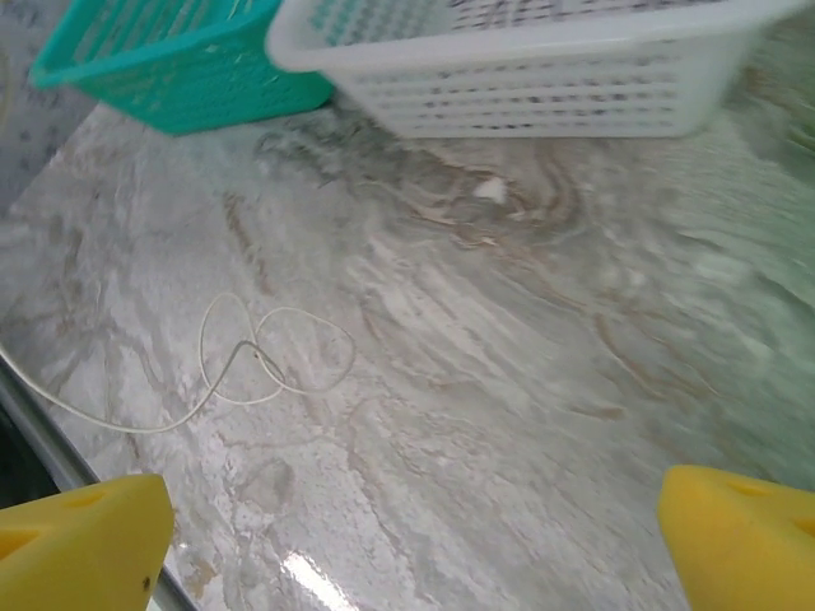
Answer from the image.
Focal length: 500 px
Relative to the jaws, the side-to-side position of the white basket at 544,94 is 69 mm right.
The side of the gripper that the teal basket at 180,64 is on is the left.
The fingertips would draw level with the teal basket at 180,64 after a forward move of 324 mm.
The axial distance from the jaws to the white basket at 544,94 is 204 mm.
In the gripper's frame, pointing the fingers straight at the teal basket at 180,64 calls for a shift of 163 mm left and 78 mm up.
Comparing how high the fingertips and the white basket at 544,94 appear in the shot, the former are lower.
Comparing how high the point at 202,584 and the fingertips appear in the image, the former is lower.
